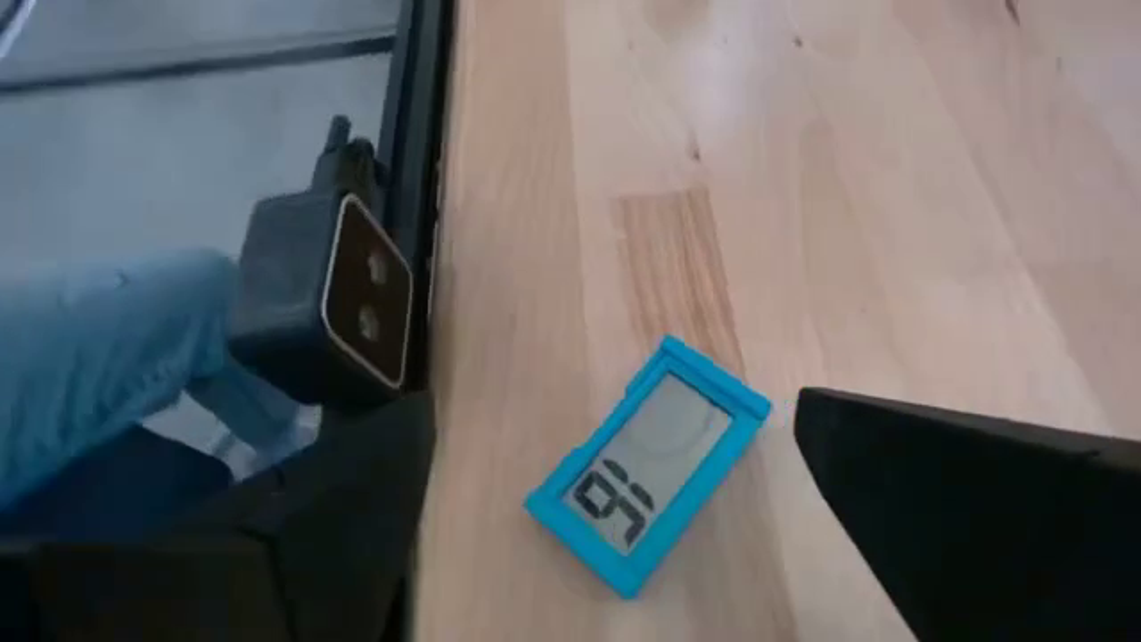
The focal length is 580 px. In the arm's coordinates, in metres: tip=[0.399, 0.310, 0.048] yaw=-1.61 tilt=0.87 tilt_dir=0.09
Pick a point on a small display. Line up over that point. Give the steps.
Small display: at (624, 489)
Going straight down, the gripper lands at: (634, 480)
Gap right in the image ≈ -0.003 m
Gap up in the image ≈ -0.002 m
Image right, in the arm's axes = (cos(yaw), sin(yaw)) = (cos(-1.61), sin(-1.61)) = (-0.039, -0.999)
Image up, in the arm's axes = (-sin(yaw), cos(yaw)) = (0.999, -0.039)
Move = gap right · image right + gap up · image up = -0.003 · (-0.039, -0.999) + (-0.002) · (0.999, -0.039) = (-0.002, 0.003) m
Target = tip + move = (0.399, 0.310) + (-0.002, 0.003) = (0.397, 0.313) m
Distance to move = √((-0.002)² + 0.003²) = 0.004 m
Lined up before the move (within 0.02 m)? 0.004 < 0.02, so yes
